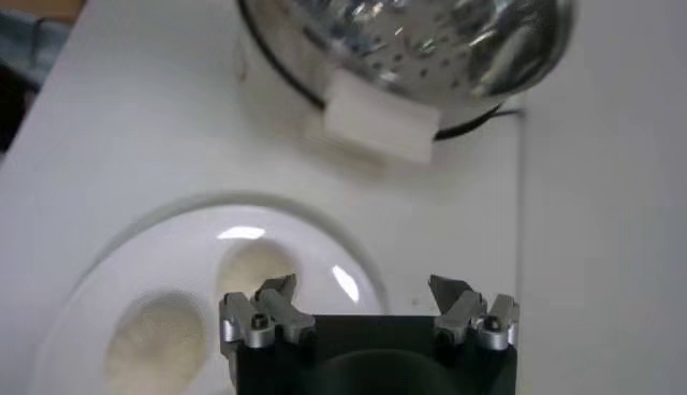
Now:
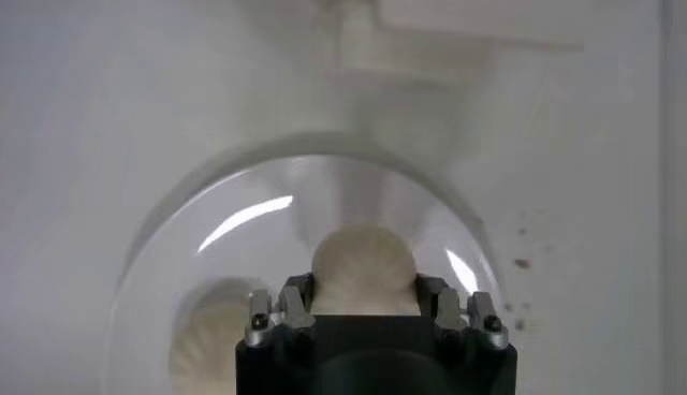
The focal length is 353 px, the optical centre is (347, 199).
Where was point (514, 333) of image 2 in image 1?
hidden
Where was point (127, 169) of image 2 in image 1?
[144, 162]
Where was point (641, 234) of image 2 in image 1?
[549, 295]
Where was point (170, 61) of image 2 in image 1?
[201, 90]
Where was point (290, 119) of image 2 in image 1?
[284, 150]
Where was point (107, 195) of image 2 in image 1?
[122, 179]
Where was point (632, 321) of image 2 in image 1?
[539, 370]
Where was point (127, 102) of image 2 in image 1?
[159, 112]
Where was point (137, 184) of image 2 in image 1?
[150, 175]
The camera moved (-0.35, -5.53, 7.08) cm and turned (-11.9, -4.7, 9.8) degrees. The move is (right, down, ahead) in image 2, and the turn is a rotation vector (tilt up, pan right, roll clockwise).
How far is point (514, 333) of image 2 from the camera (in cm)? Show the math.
In image 1: hidden, so can't triangulate
Depth ≈ 34.7 cm
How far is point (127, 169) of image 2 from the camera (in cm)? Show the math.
In image 1: (144, 162)
Lens distortion: small
Corrected for the turn = (144, 162) rotated by (11.9, 4.7, -9.8) degrees = (165, 122)
Disparity in y = 122 − 169 = -47 px
Pixels from centre = 122 − 199 = -77 px
Depth = (focal length × move down − pixels from centre × move ahead) ÷ disparity = (353 × (-5.53) − (-77) × 7.08) ÷ (-47) = (-1952.09 − (-545.16)) ÷ (-47) = -1406.93 ÷ (-47) = 29.9 cm
